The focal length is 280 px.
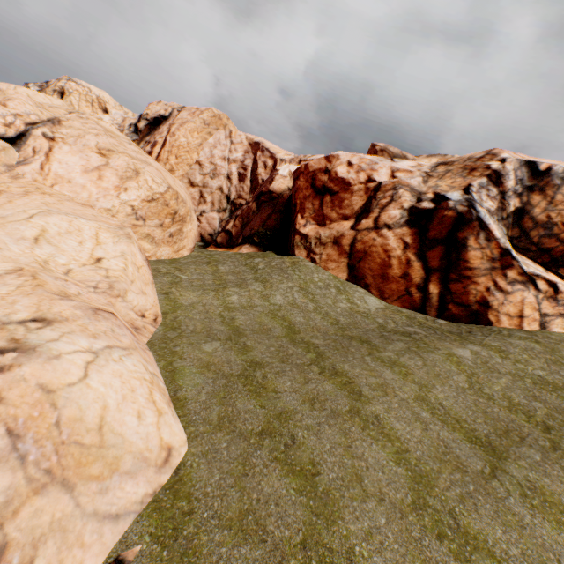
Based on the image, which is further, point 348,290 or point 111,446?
point 348,290

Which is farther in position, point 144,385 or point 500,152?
point 500,152

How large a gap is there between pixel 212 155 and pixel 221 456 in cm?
5917

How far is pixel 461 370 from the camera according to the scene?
13.1 metres

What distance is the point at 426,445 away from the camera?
8898 mm

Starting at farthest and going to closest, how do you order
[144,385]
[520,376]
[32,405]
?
[520,376]
[144,385]
[32,405]

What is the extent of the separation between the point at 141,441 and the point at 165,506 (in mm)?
1544

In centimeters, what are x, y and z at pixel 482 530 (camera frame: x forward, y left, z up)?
(671, -477, -590)

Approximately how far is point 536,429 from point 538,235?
16.1m

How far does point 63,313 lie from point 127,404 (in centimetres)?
339

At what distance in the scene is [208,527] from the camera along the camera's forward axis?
5.85 metres

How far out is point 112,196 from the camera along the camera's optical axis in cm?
2114

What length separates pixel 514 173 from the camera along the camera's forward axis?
21.4 m

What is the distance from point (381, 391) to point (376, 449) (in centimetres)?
291

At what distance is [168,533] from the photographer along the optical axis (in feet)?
18.6

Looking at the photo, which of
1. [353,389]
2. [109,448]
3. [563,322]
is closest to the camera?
[109,448]

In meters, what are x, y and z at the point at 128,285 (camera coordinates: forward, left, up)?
(13.05, 7.12, -0.14)

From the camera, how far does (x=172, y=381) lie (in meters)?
10.3

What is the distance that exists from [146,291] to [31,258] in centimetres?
487

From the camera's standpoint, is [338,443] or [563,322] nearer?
[338,443]

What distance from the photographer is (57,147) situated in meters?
21.9

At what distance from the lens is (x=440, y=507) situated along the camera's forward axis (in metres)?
7.09

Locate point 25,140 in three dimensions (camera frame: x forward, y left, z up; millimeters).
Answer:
(22109, 20140, 11089)
